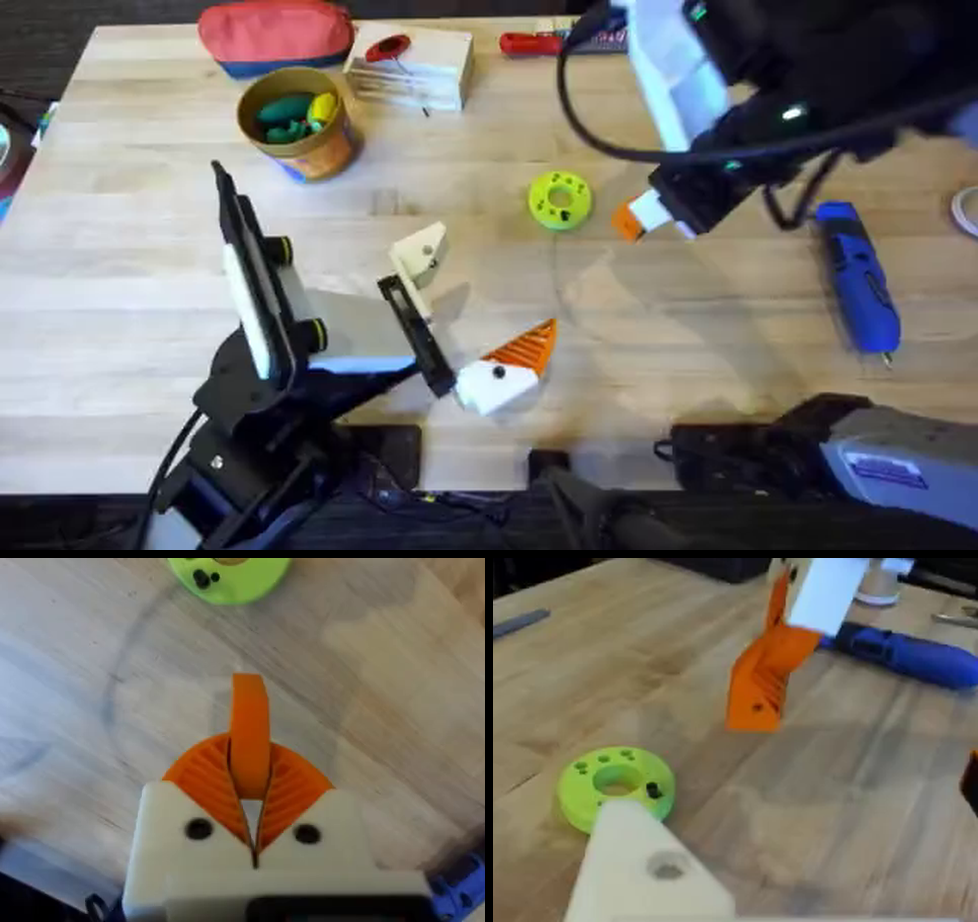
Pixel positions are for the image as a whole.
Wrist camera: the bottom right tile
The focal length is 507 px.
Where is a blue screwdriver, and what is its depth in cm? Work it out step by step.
Position in the image: (912, 655)
Edge pixels: (898, 675), (908, 635)
Size in the image = √((908 - 898)² + (675 - 635)²) = 41 px
Real size ≈ 4.7 cm
Depth = focal length × real size / size in the image = 507 × 4.7 / 41 = 58.1 cm
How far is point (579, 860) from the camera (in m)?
0.352
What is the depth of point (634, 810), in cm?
14.2
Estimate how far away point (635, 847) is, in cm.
12.6
